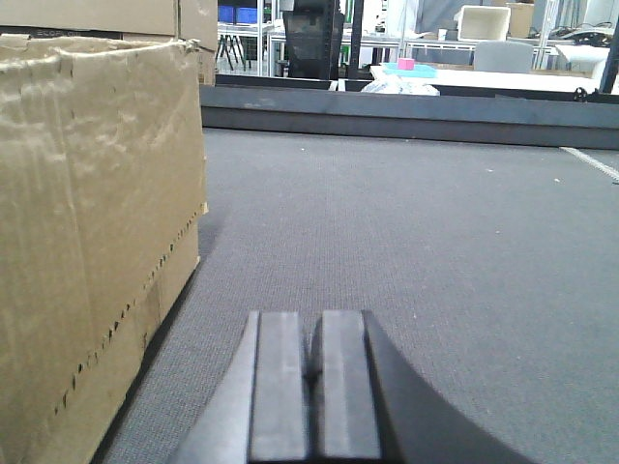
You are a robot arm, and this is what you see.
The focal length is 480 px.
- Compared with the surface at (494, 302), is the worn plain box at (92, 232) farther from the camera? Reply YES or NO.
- NO
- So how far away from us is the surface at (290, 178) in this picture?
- about 70.2 centimeters
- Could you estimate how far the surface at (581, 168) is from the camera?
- about 78.2 centimeters
